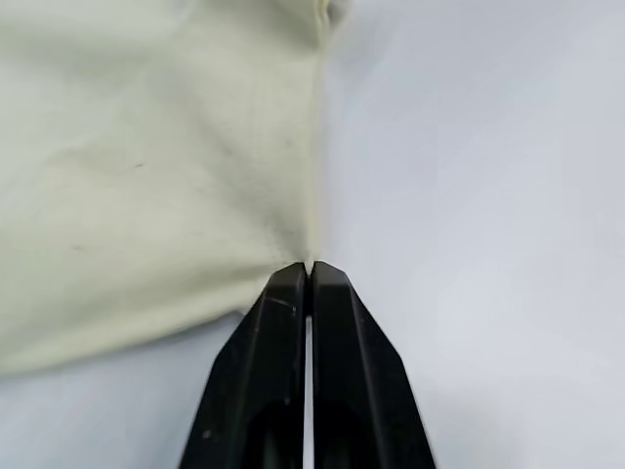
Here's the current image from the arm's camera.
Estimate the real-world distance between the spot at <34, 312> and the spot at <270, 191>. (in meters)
Around 0.109 meters
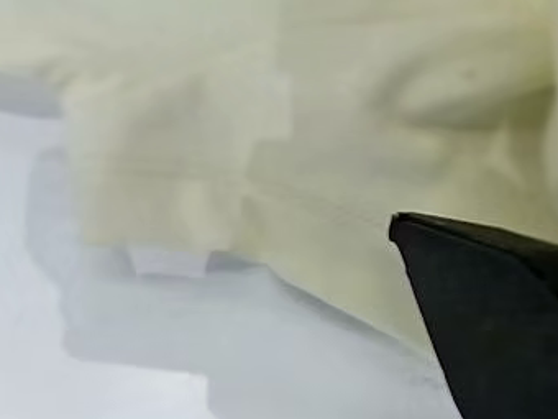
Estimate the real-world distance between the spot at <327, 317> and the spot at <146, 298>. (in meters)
Around 0.051 meters
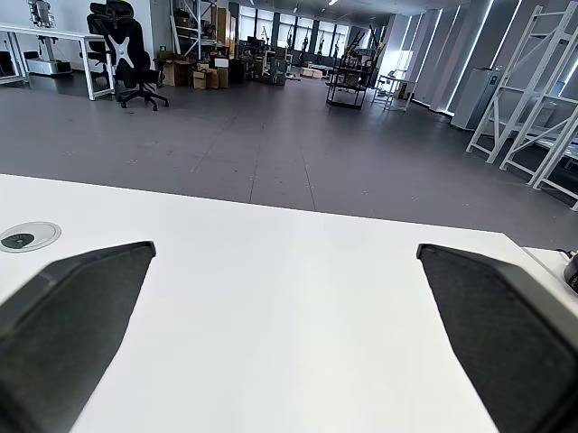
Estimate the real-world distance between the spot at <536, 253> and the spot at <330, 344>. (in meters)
Around 0.454 meters
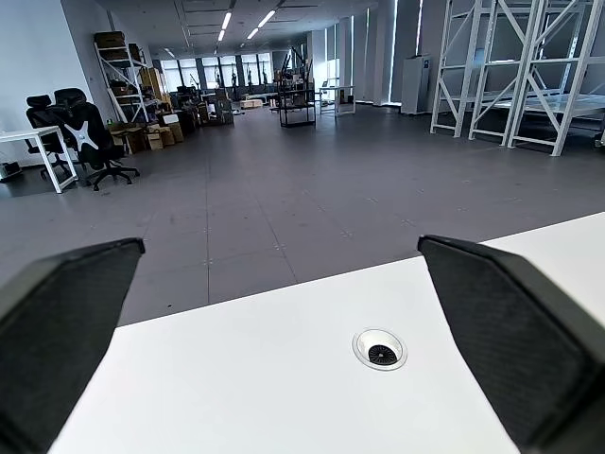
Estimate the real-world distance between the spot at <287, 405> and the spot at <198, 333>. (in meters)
Around 0.170 meters
